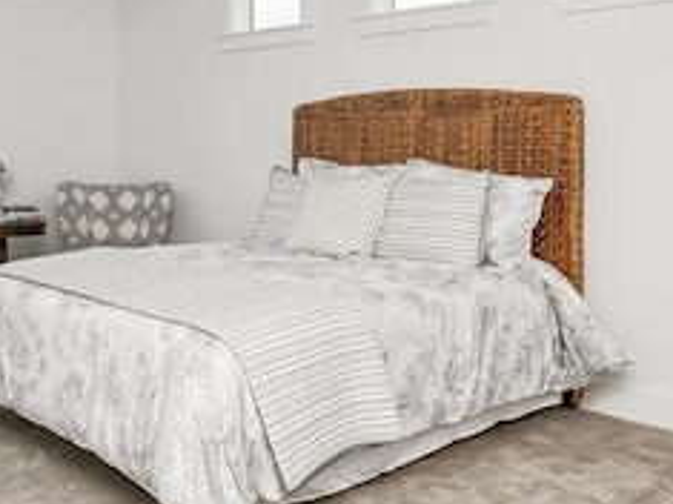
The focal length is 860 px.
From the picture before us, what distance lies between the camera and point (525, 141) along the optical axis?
409 centimetres

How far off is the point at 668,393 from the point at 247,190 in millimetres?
2428

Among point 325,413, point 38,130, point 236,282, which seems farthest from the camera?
point 38,130

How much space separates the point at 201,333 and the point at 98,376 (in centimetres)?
42

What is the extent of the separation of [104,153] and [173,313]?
11.7 ft

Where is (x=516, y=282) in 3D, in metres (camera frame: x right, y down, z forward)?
(0.67, 0.10, 3.69)

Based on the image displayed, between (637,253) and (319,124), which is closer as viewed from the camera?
(637,253)

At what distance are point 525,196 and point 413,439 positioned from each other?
1.22m

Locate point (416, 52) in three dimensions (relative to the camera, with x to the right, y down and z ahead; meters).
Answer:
(0.38, -1.02, 4.49)

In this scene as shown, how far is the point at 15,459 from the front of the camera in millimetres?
2971

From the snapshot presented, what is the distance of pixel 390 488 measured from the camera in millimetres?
3067

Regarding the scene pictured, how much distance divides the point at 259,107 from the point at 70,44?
156cm

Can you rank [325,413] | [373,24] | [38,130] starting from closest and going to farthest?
1. [325,413]
2. [373,24]
3. [38,130]

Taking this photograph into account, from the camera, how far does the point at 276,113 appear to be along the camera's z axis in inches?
200

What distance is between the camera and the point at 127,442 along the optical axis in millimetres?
2612

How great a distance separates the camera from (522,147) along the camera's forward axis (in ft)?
13.5

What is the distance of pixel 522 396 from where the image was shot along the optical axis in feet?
12.0

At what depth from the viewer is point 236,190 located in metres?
5.32

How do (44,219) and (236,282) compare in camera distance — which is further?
(44,219)

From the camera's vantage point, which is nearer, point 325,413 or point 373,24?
point 325,413

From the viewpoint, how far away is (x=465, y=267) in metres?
3.75

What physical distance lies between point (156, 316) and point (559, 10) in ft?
7.85

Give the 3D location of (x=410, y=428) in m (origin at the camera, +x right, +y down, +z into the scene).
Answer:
(0.21, 0.57, 3.10)
